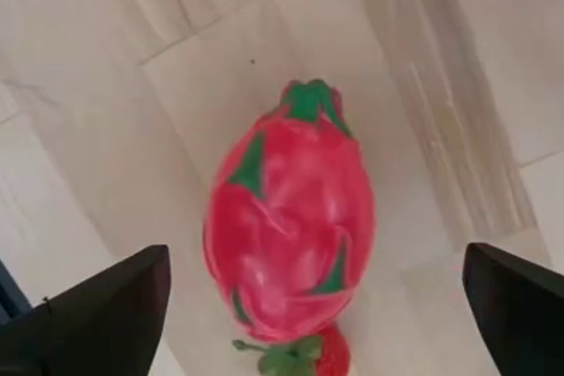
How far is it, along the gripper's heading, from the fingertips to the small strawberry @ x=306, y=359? 0.027 meters
